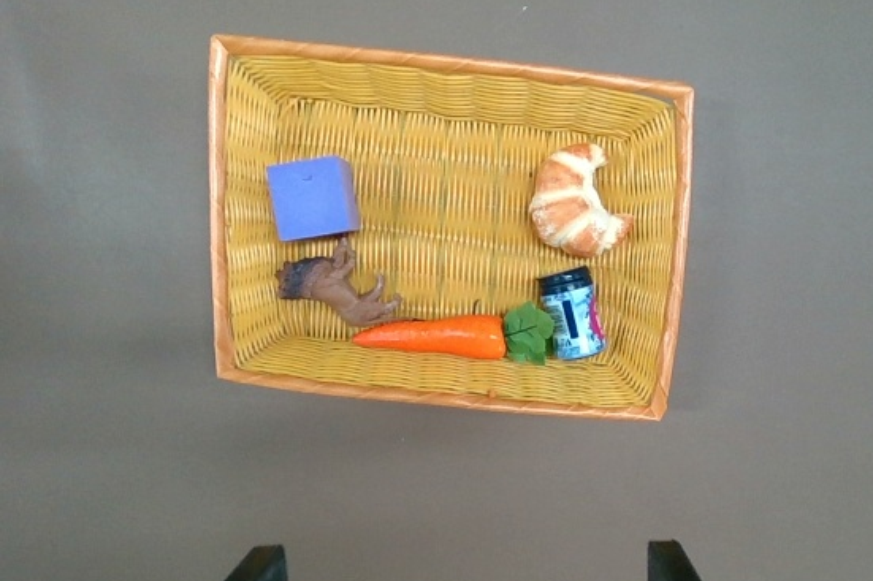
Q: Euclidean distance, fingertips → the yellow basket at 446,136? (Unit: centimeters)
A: 44.9 cm.
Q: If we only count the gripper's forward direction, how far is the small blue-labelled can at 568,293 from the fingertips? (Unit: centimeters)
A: 37.7 cm.
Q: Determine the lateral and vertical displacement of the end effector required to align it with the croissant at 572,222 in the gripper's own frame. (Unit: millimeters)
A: Right: 67 mm, then up: 108 mm.
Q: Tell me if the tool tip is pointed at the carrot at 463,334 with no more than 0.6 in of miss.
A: No.
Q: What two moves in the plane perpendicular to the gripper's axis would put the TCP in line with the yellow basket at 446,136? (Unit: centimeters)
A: Left: 4.3 cm, then up: 18.5 cm.
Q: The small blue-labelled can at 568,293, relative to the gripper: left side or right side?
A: Right.
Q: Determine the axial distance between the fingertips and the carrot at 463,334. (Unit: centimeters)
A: 38.9 cm.
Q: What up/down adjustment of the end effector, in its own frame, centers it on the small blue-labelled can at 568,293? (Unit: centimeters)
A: Up: 4.7 cm.
